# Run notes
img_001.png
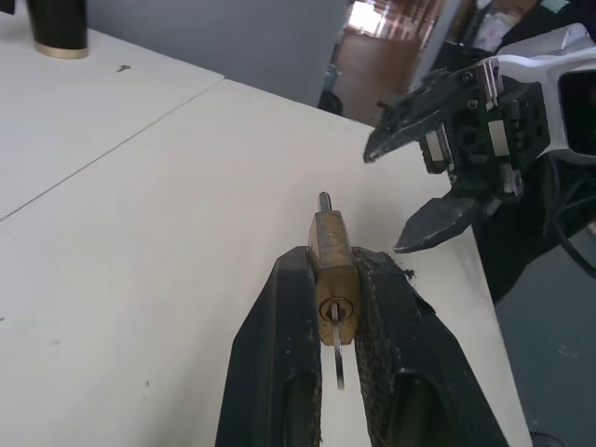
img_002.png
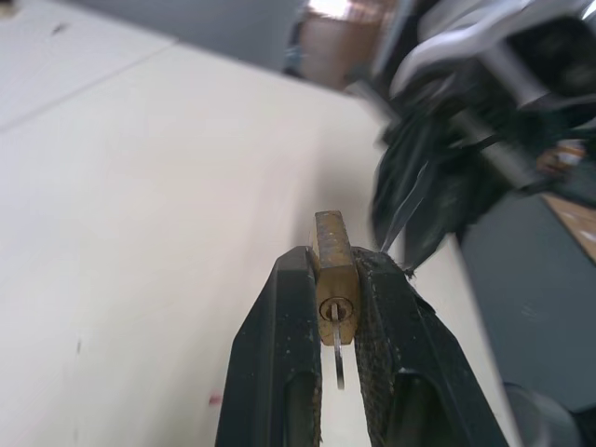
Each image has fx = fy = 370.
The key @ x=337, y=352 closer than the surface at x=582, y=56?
Yes.
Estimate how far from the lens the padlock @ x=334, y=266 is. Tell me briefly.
Approximately 0.084 m.
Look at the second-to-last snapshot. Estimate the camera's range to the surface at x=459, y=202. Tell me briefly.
Estimated at 0.196 m.
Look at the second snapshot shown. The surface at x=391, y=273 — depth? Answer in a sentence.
Its depth is about 0.080 m.
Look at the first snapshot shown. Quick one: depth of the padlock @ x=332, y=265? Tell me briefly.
0.086 m from the camera.
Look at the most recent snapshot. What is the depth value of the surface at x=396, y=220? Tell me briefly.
0.136 m or so.
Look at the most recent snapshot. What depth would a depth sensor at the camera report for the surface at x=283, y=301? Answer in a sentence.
It's roughly 0.069 m from the lens.
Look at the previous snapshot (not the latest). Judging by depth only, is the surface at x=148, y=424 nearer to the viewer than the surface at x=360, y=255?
No.
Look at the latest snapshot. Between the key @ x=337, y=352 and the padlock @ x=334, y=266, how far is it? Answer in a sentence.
I get 0.022 m.
